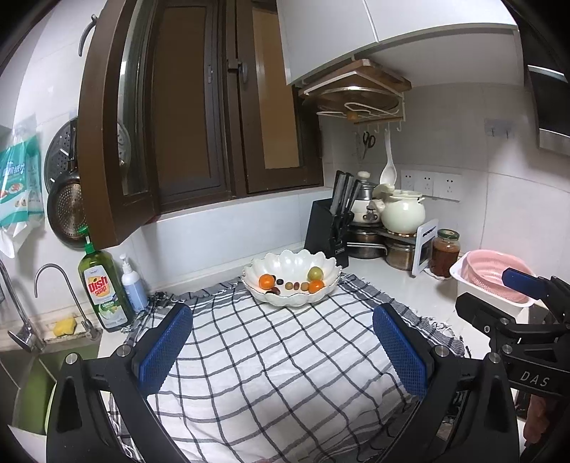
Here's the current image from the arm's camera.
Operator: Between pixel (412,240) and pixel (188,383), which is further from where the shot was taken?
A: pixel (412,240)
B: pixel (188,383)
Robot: A: pixel (412,240)
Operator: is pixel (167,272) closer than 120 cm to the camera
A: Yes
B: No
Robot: A: Yes
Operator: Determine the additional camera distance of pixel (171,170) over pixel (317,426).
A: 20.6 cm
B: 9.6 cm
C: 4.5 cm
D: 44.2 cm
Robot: D: 44.2 cm
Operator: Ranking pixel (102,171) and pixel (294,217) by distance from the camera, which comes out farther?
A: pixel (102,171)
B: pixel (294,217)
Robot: B: pixel (294,217)
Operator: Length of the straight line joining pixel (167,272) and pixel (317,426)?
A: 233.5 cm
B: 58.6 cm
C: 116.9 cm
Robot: B: 58.6 cm
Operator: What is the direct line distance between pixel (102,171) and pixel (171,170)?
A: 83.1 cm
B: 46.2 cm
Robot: B: 46.2 cm
